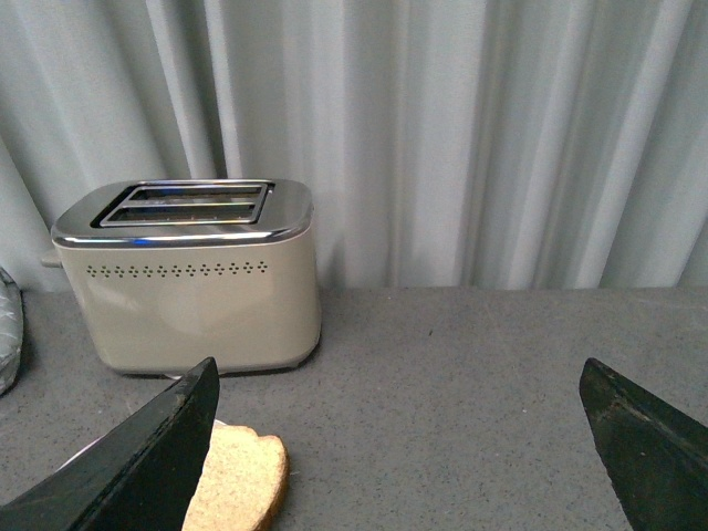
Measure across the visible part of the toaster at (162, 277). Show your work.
Physical span ≈ 23.7 cm
Edges: (68, 279), (315, 274)
Apparent span = √((315 − 68)² + (279 − 274)²) = 247 px
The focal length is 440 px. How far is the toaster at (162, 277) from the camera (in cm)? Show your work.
Distance = focal length × physical span ÷ apparent span = 440 × 23.7 ÷ 247 = 42.2 cm
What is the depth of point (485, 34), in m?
0.476
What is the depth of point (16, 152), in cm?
57.2
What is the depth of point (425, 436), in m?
0.420
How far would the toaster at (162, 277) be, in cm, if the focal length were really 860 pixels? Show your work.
Distance = focal length × physical span ÷ apparent span = 860 × 23.7 ÷ 247 = 82.5 cm
